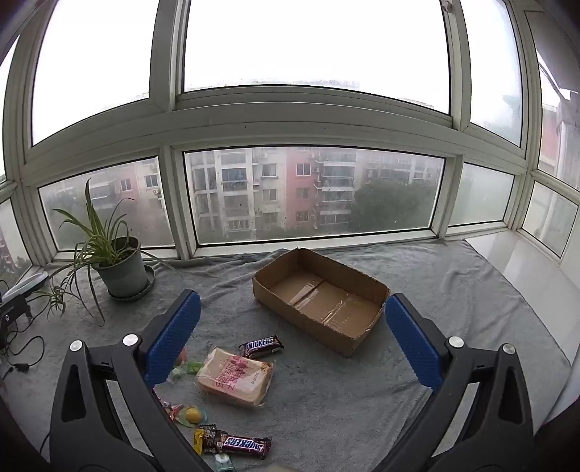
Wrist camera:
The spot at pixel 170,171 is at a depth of 19 inches.
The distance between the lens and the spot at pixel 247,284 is 21 inches.
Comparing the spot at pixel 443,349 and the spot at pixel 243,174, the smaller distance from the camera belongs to the spot at pixel 443,349.
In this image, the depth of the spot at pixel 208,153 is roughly 20 inches.
